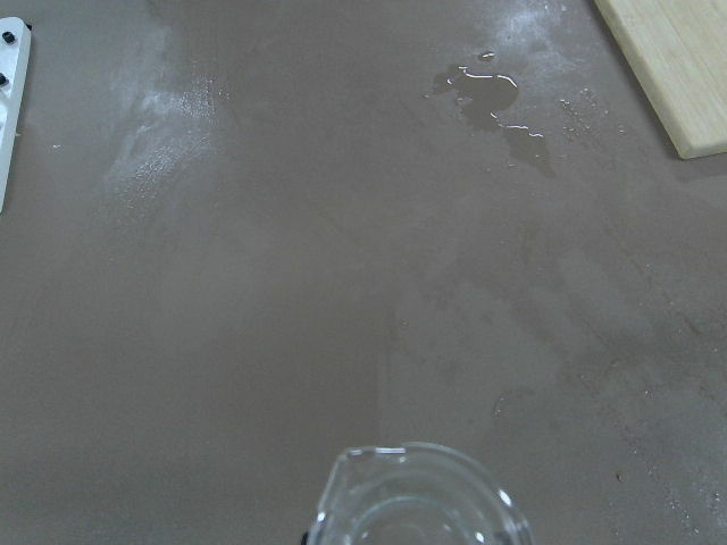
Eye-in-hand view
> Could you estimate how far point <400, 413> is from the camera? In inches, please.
13.9 in
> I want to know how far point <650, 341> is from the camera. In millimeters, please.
360 mm
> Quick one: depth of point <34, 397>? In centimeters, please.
38.3 cm
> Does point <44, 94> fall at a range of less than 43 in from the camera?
yes
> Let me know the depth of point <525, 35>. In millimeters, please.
495 mm
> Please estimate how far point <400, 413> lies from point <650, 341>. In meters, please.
0.179 m
